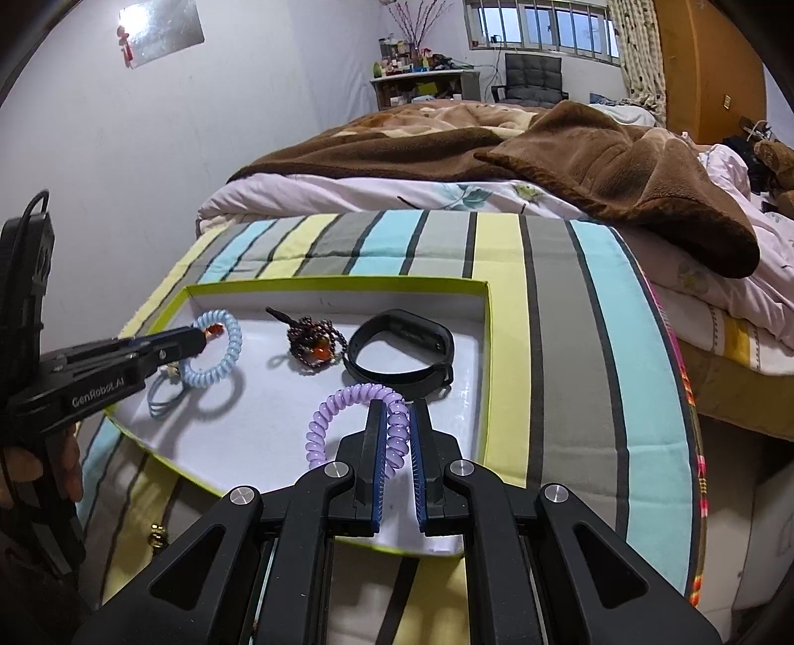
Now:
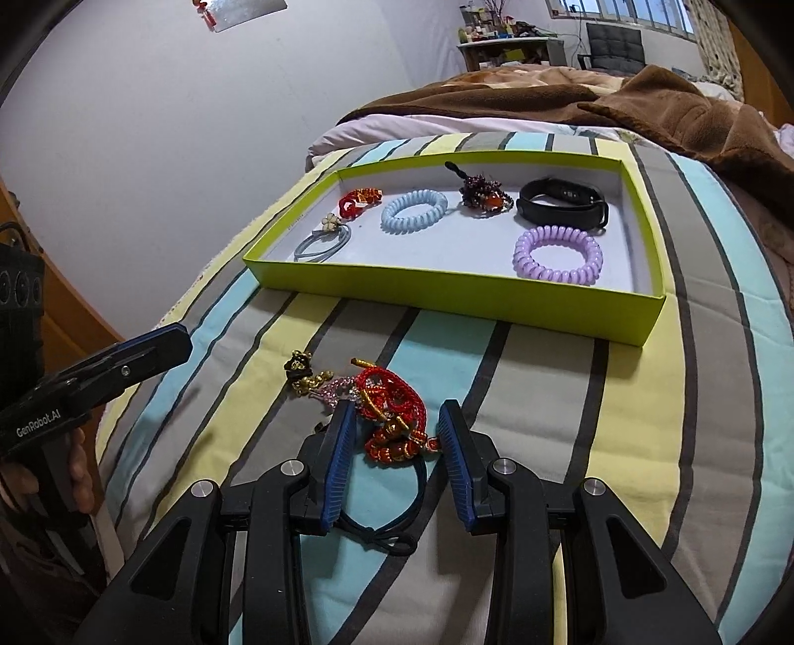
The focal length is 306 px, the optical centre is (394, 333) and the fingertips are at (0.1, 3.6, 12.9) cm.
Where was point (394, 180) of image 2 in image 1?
[238, 302]
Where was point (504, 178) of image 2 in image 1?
[344, 307]
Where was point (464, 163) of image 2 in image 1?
[301, 291]
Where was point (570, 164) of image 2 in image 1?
[424, 290]
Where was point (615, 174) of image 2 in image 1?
[478, 298]
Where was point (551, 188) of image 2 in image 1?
[393, 325]
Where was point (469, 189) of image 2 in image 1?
[293, 340]
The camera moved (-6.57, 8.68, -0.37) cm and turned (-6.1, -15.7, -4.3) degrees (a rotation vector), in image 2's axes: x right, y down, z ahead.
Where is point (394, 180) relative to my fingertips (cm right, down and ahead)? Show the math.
In image 1: (238, 302)
Lens distortion: too large to triangulate
Depth ≈ 27.1 cm
Right of the camera ≈ 0.0 cm
Down from the camera ≈ -14.8 cm
From the fingertips = (right, down, depth) − fingertips = (0.0, -14.8, 27.1) − (0.1, 3.6, 12.9) = (-0.1, -18.4, 14.2) cm
Between the fingers? no
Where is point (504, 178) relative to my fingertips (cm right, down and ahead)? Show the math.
In image 1: (344, 307)
Lens distortion: too large to triangulate
Depth ≈ 22.0 cm
Right of the camera ≈ 9.2 cm
Down from the camera ≈ -12.9 cm
From the fingertips = (right, down, depth) − fingertips = (9.2, -12.9, 22.0) − (0.1, 3.6, 12.9) = (9.1, -16.5, 9.1) cm
Between the fingers? no
